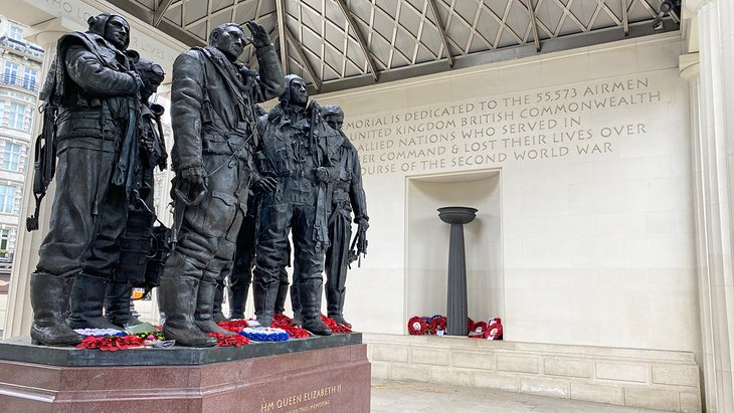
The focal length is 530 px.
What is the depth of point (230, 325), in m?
5.043
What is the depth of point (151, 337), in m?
4.340
